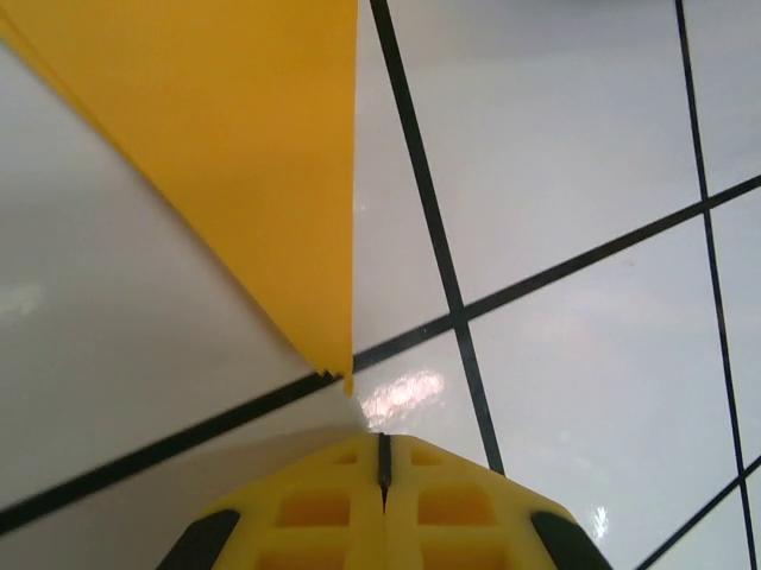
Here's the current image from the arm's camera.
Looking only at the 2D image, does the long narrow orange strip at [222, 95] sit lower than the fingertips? no
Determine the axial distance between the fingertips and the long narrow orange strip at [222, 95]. 0.019 m
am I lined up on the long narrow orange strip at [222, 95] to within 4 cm no
